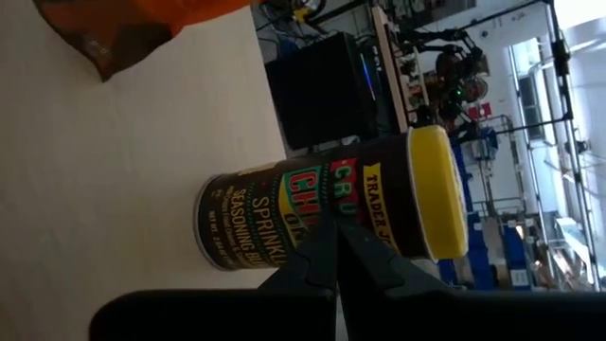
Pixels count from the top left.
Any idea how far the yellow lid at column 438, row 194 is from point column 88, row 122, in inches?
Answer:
4.9 in
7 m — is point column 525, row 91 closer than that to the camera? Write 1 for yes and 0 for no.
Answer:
1
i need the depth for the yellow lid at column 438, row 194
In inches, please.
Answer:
3.8 in
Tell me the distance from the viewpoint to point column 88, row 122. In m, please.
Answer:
0.110 m
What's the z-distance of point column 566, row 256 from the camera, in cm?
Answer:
327.6 cm
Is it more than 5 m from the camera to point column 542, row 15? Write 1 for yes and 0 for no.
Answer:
0
